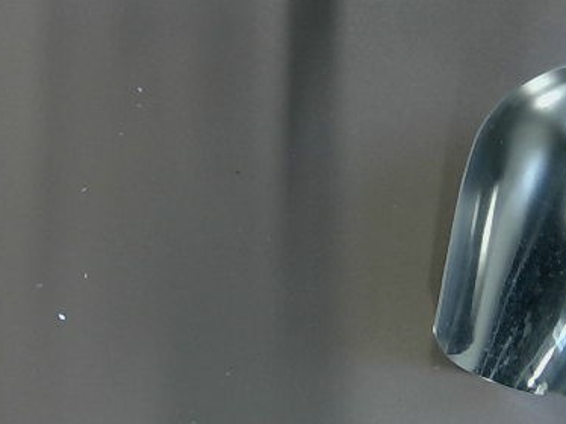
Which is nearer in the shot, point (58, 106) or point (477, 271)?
point (477, 271)

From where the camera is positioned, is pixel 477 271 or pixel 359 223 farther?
pixel 359 223

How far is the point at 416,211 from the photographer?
33.4 centimetres

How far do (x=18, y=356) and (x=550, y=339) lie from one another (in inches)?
9.97

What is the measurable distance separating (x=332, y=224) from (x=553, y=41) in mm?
137

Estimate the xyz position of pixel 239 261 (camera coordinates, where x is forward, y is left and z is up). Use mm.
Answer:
(343, 21, -24)

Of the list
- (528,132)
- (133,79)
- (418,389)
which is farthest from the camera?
(133,79)

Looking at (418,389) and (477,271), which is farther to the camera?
(418,389)

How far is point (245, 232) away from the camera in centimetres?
34.3

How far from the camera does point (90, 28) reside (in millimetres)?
358

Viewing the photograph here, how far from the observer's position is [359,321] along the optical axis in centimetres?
33.5

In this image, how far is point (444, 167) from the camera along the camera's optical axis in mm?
333

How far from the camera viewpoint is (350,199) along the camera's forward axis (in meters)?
0.338

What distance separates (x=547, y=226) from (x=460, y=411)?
0.313 feet

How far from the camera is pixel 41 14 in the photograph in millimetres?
362

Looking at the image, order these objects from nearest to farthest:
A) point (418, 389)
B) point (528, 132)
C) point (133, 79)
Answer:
point (528, 132) < point (418, 389) < point (133, 79)

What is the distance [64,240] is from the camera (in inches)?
13.95

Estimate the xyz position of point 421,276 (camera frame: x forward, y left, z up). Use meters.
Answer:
(0.332, -0.066, -0.031)

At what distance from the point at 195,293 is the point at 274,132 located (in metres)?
0.088

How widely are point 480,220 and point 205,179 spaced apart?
134mm

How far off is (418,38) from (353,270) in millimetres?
117

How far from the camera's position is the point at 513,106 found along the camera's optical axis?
290mm

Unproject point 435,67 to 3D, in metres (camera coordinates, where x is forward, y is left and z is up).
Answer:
(0.336, -0.074, 0.070)
